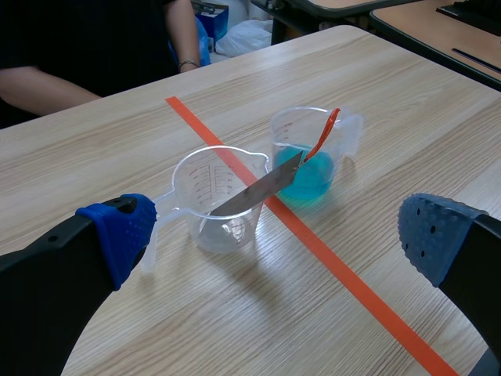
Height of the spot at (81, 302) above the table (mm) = 224
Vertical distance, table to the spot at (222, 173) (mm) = 53
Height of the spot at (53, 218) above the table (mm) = 0
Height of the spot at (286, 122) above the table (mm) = 69
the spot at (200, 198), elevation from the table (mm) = 26
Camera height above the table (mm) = 306
